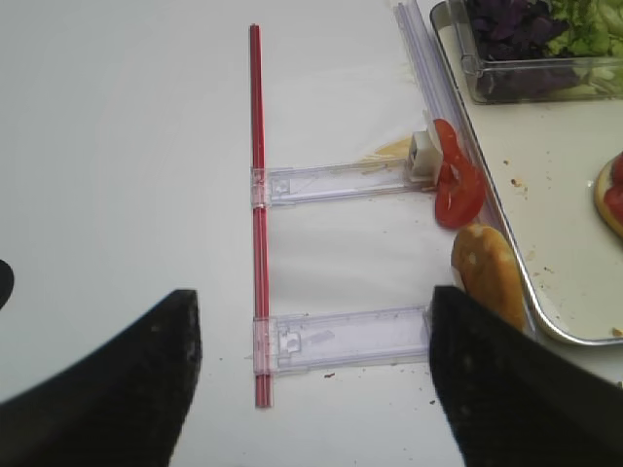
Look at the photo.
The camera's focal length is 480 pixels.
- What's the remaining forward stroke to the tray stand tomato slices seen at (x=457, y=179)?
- Depth-wise, along the approach, the tray stand tomato slices seen at (x=457, y=179) lies in front of the fingers by 256 mm.
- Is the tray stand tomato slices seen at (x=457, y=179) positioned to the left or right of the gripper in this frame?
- In this image, the tray stand tomato slices seen at (x=457, y=179) sits on the gripper's right.
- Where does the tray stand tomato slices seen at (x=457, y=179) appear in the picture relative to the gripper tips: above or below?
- The tray stand tomato slices seen at (x=457, y=179) appears above the gripper tips in the picture.
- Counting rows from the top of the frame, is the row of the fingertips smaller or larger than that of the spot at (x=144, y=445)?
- The row number is smaller for the fingertips.
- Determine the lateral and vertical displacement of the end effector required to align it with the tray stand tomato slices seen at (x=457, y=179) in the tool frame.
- Aligning the claw with the tray stand tomato slices seen at (x=457, y=179) in the gripper's own frame takes 115 mm to the right and 44 mm down.
